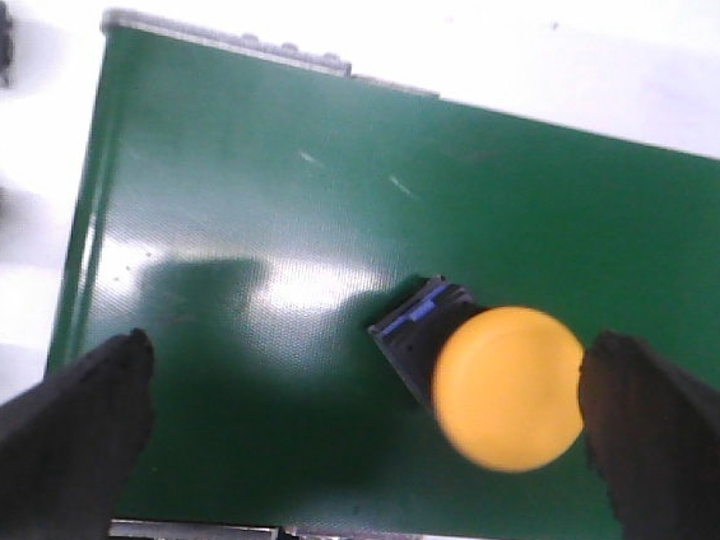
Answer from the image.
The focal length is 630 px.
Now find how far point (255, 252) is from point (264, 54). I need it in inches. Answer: 2.6
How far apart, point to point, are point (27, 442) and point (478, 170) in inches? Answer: 7.0
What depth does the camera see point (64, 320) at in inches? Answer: 7.8
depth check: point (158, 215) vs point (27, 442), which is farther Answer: point (158, 215)
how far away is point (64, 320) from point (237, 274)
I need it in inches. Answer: 2.1
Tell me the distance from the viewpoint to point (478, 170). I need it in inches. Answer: 8.8
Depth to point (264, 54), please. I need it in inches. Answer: 8.2
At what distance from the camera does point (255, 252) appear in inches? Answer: 8.2
